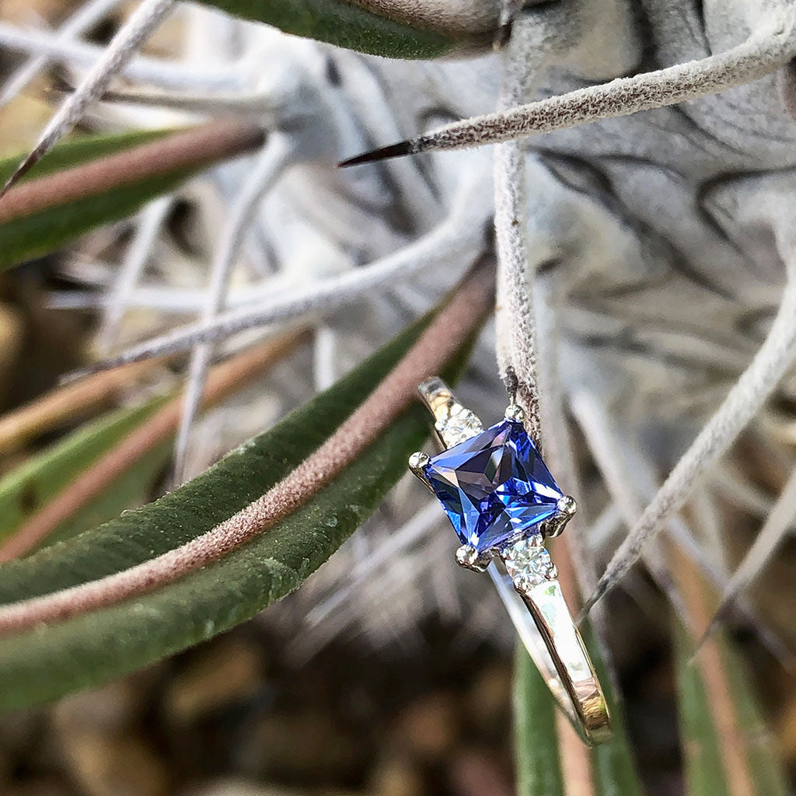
[request] Work out how far the round accent diamond near <528, 563> is from the camera's viewpoint. Answer in centimeters.
[reply] 6.1 cm
[request] how far apart the square blue gemstone near <494, 486> and point <410, 390>
Answer in centimeters.
[reply] 1.0 cm
[request] What is the distance between the camera and point <124, 195> (centimeters)?
[reply] 8.0 cm
